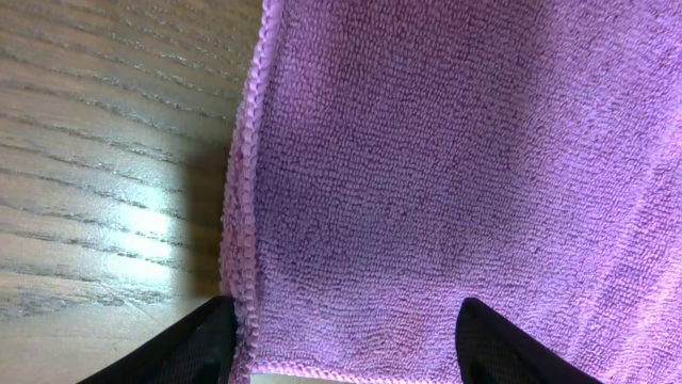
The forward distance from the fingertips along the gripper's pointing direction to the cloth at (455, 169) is 2.8 centimeters.
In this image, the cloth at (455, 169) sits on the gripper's right.
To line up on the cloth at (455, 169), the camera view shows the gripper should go up.
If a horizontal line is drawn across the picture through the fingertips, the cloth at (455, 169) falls above it.
